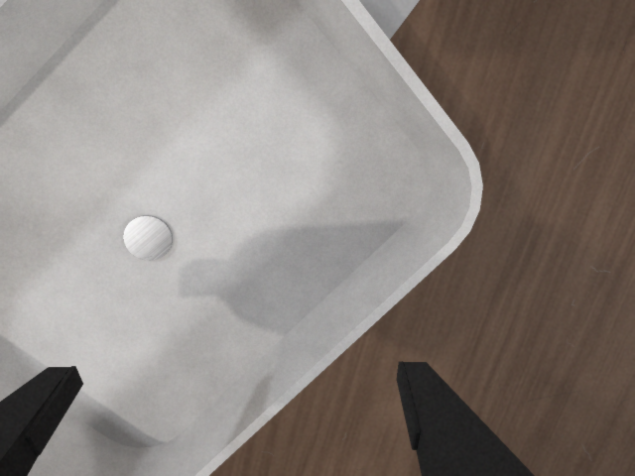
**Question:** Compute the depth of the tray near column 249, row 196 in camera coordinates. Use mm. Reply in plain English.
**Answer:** Estimated at 198 mm.

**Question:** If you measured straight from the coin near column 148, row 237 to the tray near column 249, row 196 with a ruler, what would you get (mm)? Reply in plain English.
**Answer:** About 52 mm, straight-line.

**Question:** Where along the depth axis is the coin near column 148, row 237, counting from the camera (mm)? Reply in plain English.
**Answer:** It's about 194 mm away.

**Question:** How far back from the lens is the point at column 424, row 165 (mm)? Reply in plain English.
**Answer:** Maybe 207 mm.

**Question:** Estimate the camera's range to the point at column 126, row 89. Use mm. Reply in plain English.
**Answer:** The camera is 179 mm from the point at column 126, row 89.

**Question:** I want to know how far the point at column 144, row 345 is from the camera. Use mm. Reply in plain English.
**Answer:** Maybe 210 mm.

